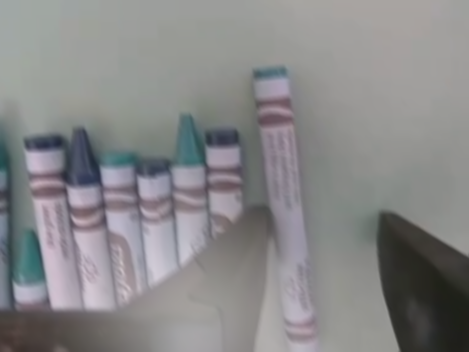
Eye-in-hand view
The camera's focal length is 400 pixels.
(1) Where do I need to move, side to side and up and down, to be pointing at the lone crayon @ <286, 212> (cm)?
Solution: left 1.0, up 0.8
